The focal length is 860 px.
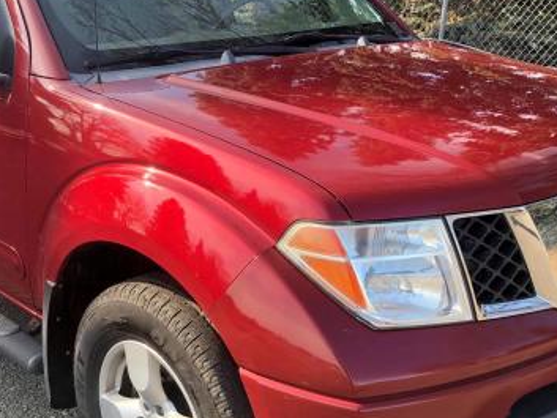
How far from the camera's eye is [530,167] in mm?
2083

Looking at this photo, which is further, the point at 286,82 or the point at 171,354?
the point at 286,82

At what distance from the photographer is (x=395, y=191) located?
195cm

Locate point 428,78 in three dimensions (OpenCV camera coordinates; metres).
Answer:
(0.48, -0.42, 2.80)

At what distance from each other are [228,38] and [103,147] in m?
0.85

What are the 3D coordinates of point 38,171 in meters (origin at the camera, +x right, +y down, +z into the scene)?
(-0.75, -0.12, 2.65)

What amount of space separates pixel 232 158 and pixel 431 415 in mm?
746

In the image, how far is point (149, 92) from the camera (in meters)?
2.51

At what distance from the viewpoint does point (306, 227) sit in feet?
6.26

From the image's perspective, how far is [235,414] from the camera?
6.68 feet

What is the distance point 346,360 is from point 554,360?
55 cm

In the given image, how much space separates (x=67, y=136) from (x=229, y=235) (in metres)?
0.79

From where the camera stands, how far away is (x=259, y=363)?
76.4 inches

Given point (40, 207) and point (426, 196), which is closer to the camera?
point (426, 196)

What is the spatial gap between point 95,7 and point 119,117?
68 centimetres

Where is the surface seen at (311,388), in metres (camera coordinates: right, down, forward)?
(0.07, 0.39, 1.87)

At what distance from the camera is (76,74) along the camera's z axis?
2625 mm

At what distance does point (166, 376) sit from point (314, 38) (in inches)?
58.7

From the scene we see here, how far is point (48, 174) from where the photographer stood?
8.56 feet

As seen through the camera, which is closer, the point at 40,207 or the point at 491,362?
the point at 491,362

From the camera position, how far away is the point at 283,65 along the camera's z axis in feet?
9.42
